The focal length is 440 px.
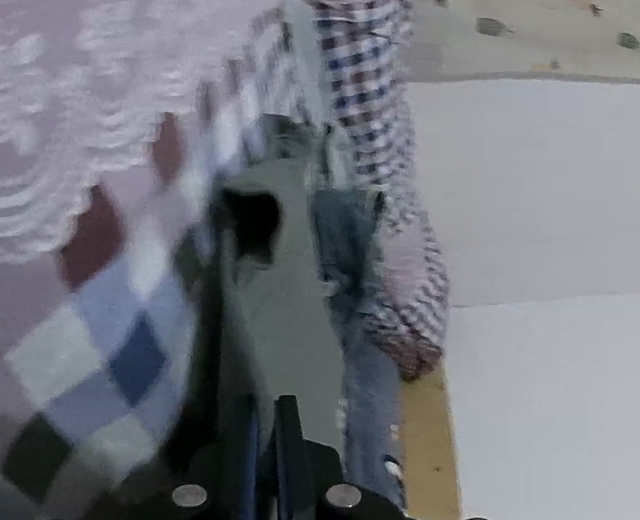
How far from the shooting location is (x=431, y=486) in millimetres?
1308

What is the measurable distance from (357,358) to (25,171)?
1.373m

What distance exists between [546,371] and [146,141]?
6.290 ft

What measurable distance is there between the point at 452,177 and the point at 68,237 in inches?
63.32

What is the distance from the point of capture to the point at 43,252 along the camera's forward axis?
8.9cm

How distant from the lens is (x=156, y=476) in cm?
14.0

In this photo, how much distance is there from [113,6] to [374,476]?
1173 millimetres

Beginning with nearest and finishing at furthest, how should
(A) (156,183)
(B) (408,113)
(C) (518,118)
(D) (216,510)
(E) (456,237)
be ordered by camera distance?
(D) (216,510) → (A) (156,183) → (B) (408,113) → (C) (518,118) → (E) (456,237)

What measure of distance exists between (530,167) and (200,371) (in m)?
1.670

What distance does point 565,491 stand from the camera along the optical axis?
1.255 m

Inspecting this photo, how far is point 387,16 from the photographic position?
2.720 feet

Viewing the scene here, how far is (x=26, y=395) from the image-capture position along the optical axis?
0.085 metres

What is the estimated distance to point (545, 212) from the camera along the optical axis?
1.659 metres

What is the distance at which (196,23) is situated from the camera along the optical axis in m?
0.159

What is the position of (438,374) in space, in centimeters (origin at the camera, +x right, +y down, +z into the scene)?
(48.1, 44.4, 166.8)

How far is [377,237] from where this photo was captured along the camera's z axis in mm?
971

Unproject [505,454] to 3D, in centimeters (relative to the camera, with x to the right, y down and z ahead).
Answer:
(70.7, 69.2, 141.1)

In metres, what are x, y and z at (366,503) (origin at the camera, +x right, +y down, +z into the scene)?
(0.010, 0.044, 0.072)

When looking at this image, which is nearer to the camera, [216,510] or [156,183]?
[216,510]

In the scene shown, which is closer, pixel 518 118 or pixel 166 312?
pixel 166 312

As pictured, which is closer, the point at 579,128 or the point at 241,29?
the point at 241,29

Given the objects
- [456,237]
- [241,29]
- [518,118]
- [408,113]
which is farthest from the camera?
[456,237]

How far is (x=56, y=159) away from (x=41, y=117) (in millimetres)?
11
